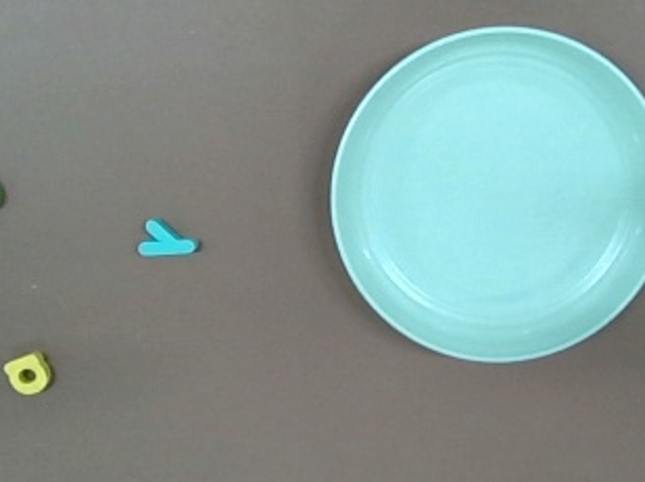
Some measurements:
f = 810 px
Give me the depth of the green plate @ (502, 193). Roughly is fine.
Answer: 48 centimetres
Estimate how far from the lens point (291, 215) is. Roughly is fine.
Answer: 50 centimetres
Kindly provide the distance between point (92, 49) and point (67, 316). Roughly is fine.
Answer: 17 centimetres
